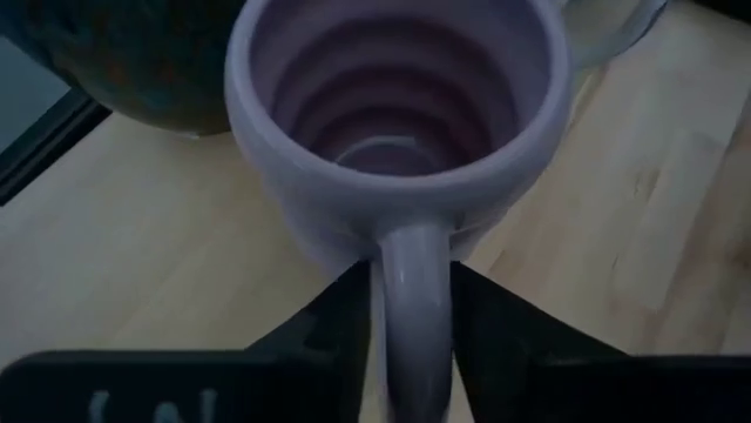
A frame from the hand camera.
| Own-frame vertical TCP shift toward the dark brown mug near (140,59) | Up |
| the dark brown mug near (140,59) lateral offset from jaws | 3 inches left |
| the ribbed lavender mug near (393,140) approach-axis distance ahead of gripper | 3 inches |
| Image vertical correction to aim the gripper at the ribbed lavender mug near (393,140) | Up |
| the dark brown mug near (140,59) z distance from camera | 5 inches |
